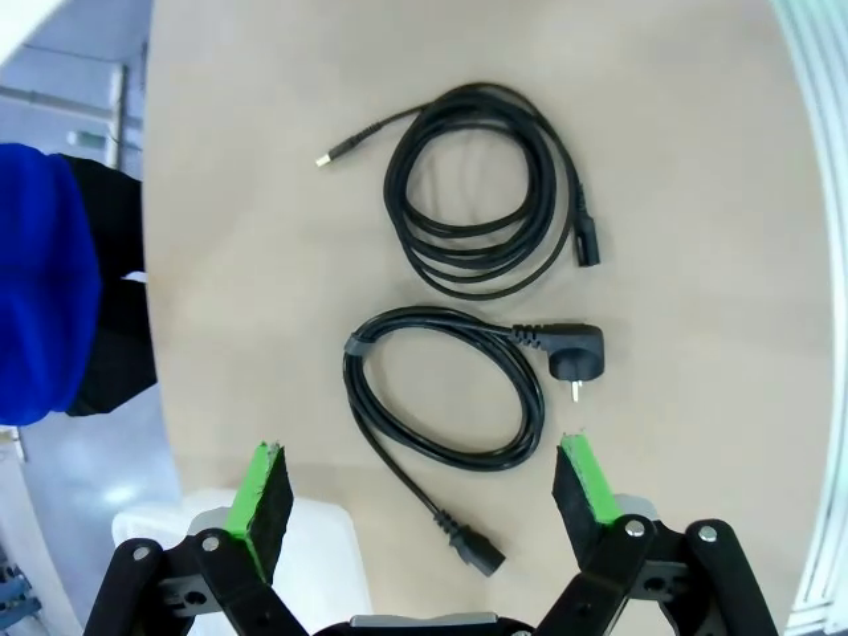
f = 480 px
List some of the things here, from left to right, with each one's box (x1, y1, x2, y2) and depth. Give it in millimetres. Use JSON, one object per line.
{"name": "black power cord", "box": [317, 82, 600, 301], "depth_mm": 332}
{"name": "black power cord", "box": [343, 306, 604, 576], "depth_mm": 288}

